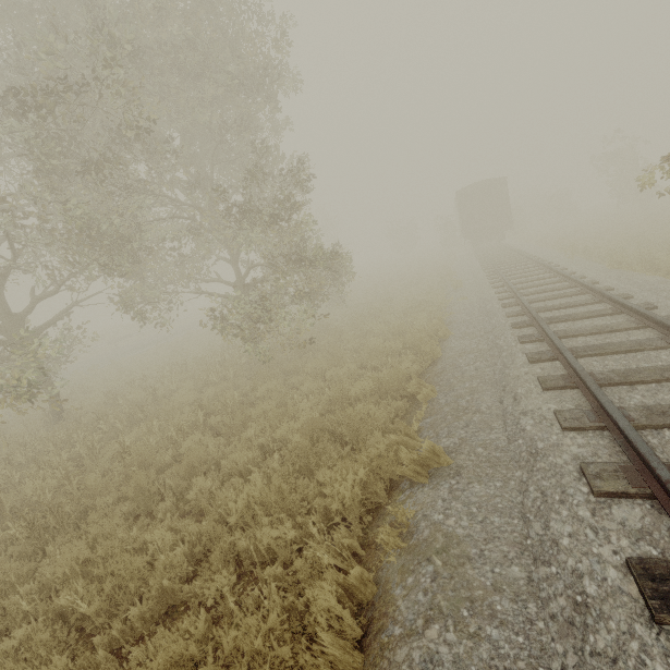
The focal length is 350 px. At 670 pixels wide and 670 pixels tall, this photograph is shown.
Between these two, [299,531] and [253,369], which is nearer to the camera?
[299,531]

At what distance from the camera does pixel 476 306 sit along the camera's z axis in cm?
1112

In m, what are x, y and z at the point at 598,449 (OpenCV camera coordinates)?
(2.64, 1.15, 3.54)

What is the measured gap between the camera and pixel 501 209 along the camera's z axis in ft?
83.4

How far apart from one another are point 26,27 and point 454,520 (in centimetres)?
1467

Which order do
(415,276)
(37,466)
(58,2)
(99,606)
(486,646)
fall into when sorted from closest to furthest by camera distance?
(486,646) < (99,606) < (37,466) < (58,2) < (415,276)

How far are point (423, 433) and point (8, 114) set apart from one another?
1113 centimetres

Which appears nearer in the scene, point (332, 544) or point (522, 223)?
point (332, 544)

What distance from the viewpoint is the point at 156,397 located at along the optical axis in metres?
10.6

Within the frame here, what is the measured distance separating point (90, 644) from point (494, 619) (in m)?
4.02

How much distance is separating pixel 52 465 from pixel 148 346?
61.1 ft

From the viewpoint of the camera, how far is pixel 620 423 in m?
3.47

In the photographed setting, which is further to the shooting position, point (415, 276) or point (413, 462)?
point (415, 276)

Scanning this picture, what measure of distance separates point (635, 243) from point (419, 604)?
1879cm

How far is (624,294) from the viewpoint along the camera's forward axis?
7.88 metres

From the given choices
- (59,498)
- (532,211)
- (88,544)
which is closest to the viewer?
(88,544)

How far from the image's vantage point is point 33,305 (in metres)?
10.4

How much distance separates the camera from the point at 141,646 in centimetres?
338

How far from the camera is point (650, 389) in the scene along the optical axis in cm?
429

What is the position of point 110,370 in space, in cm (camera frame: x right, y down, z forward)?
(-1091, 173, 1681)

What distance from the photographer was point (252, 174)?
372 inches

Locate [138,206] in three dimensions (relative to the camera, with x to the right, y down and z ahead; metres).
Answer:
(-5.64, -3.70, 9.91)

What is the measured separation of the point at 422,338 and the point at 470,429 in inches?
163
